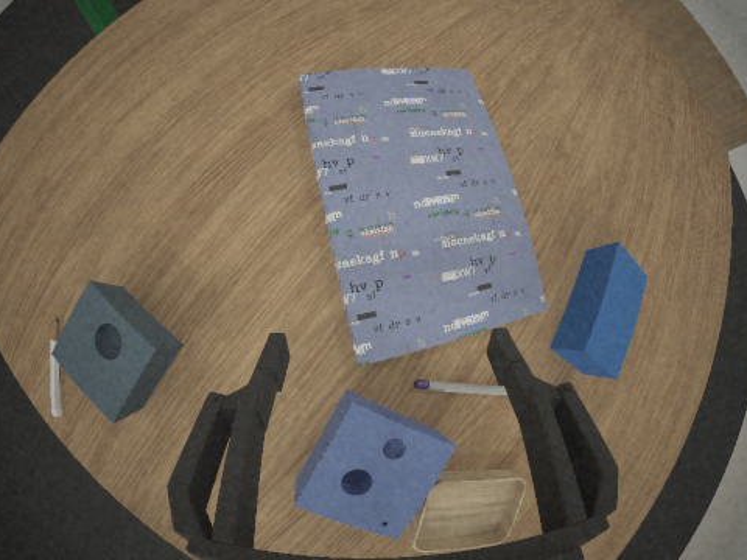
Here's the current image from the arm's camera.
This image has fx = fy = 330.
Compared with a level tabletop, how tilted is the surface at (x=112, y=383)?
~0°
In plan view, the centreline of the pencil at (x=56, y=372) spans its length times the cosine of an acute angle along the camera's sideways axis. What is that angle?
~84°
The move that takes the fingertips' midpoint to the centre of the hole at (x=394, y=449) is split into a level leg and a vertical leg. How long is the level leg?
~75 millimetres
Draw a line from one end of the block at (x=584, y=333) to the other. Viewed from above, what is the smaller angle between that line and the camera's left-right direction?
~58°
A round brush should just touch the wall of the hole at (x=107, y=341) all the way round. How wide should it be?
~24 millimetres
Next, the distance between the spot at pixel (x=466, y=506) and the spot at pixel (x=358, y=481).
~114 millimetres
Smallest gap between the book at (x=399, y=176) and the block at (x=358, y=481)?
~21 millimetres
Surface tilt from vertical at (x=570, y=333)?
~0°
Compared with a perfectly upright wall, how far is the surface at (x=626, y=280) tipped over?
~90°
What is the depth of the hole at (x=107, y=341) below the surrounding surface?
~10 millimetres
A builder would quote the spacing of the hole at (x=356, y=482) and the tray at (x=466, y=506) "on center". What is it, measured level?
~118 millimetres
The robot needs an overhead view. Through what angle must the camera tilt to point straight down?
~13°
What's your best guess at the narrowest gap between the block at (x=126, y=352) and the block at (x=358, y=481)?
~123 millimetres
